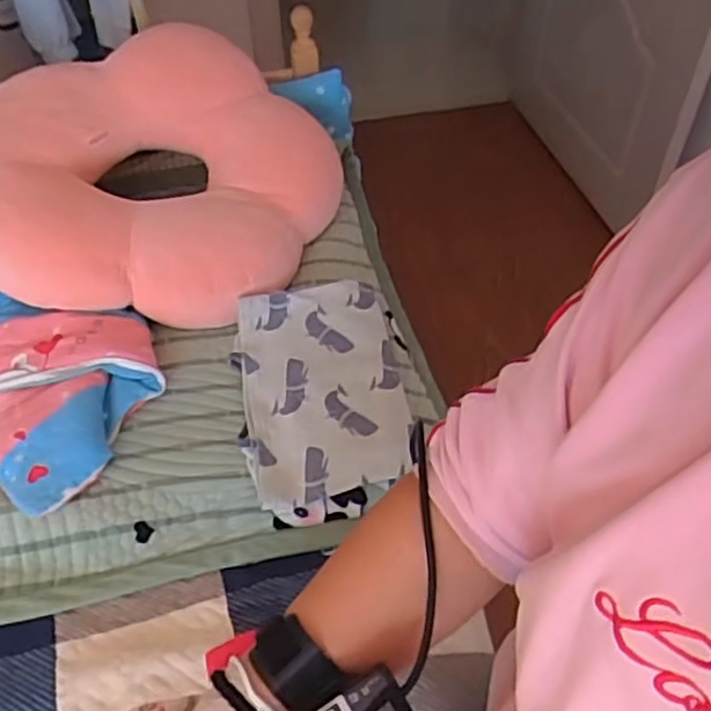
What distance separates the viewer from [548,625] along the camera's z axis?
0.314 metres

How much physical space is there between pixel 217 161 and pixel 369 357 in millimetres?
384

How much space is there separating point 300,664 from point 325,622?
27 millimetres

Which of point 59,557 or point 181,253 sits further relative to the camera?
point 181,253

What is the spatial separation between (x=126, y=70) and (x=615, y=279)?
961 millimetres

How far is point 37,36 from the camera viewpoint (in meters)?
1.540

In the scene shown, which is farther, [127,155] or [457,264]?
[457,264]

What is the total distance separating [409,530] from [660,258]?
0.736ft

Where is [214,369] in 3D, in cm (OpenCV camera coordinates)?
(-19.1, 2.0, 101.8)

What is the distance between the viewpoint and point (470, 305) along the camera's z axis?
1873 mm

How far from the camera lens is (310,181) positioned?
3.816ft

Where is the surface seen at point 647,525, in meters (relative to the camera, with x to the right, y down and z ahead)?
(0.105, 0.061, 0.270)

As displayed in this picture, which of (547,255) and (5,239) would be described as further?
(547,255)

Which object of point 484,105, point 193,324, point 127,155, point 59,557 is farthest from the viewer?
point 484,105

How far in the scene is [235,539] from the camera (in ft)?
2.809

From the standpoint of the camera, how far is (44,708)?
2.453 ft

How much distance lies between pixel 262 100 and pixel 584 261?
112.1 centimetres

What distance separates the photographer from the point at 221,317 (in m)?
1.066

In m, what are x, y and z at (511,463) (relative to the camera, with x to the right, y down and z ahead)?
(0.081, 0.057, 0.392)

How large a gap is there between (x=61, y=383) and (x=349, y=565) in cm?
62.5

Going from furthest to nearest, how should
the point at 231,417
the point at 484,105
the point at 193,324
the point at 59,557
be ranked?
1. the point at 484,105
2. the point at 193,324
3. the point at 231,417
4. the point at 59,557

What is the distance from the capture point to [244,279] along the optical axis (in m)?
1.056

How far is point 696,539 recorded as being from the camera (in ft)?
0.844
